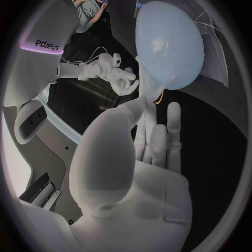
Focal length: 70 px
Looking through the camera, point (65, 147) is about 1.024 m away.
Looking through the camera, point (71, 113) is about 1.157 m away.
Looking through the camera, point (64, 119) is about 1.189 m away.
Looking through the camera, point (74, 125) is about 1.294 m away.
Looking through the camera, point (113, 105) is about 1.185 m away.
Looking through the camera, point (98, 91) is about 1.053 m away.
